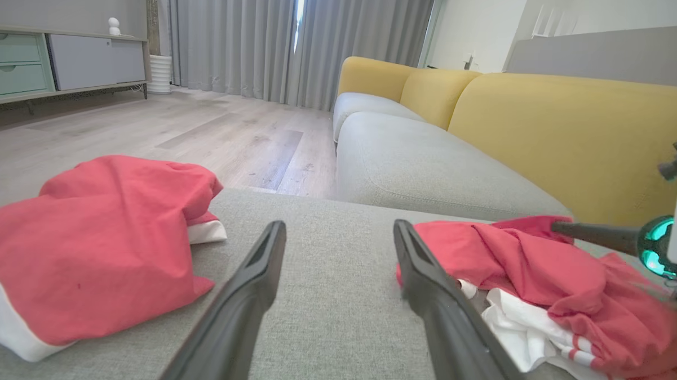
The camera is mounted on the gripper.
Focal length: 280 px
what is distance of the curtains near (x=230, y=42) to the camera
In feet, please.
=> 10.7 ft
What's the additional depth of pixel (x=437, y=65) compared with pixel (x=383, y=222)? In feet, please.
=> 7.7 ft
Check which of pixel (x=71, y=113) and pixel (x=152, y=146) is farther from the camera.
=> pixel (x=71, y=113)
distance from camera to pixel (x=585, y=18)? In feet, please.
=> 4.8 ft
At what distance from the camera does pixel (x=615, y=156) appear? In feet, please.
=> 2.1 ft
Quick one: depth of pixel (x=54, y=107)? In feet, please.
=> 5.9 ft
